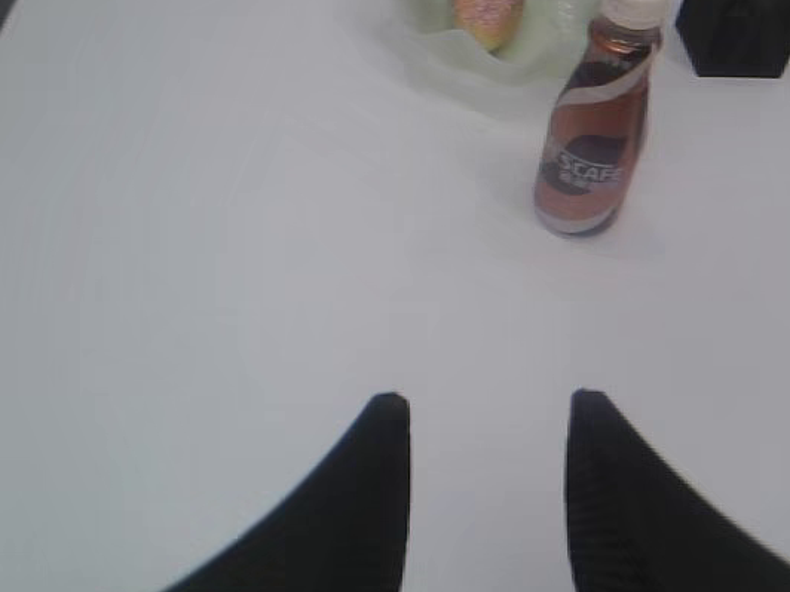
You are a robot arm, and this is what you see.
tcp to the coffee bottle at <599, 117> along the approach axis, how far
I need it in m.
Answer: 0.29 meters
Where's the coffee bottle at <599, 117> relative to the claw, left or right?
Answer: right
